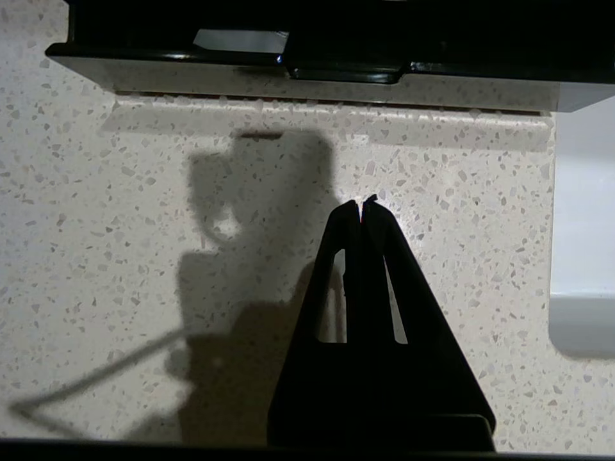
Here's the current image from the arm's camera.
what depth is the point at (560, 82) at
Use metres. 0.148 metres
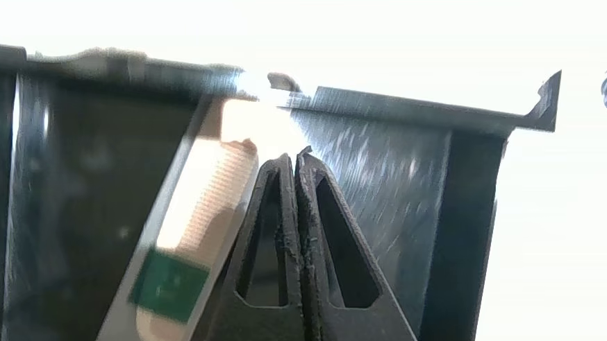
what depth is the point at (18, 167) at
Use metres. 0.183 metres
